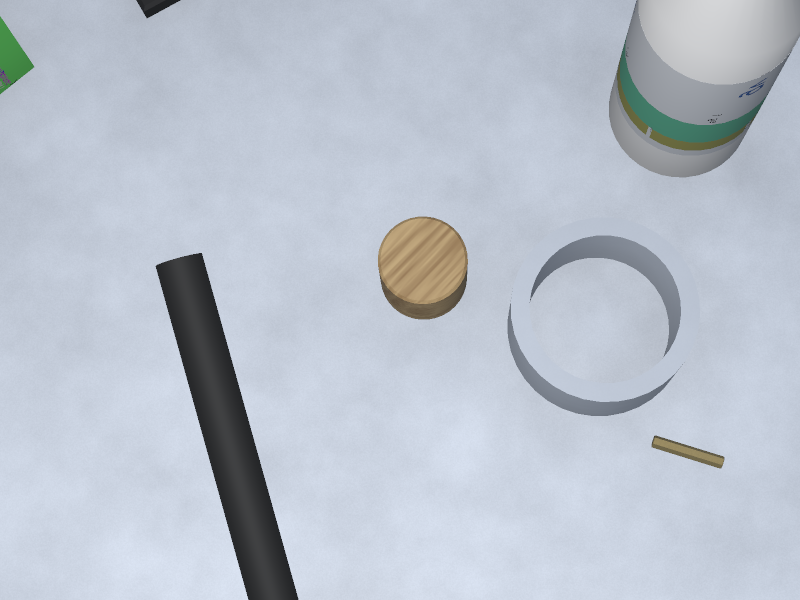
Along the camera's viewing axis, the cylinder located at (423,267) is 88.2 centimetres out.
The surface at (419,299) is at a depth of 87.9 centimetres.
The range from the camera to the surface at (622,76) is 87.2 centimetres.
